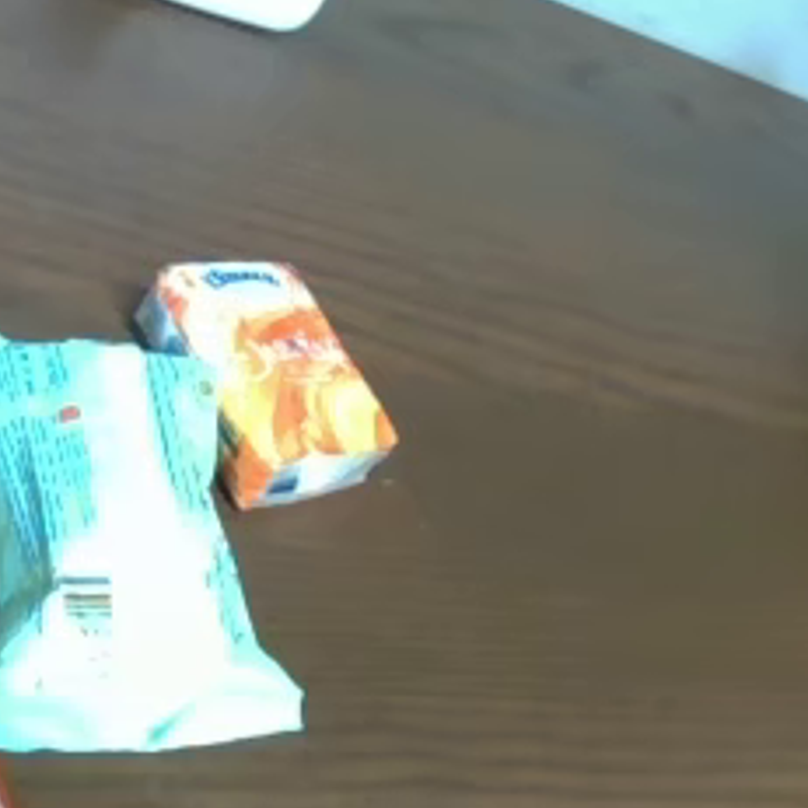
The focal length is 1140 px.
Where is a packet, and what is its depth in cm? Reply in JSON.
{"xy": [131, 669], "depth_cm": 24.9}
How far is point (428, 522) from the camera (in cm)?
37.0
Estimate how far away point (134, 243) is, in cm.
37.9
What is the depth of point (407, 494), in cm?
37.3
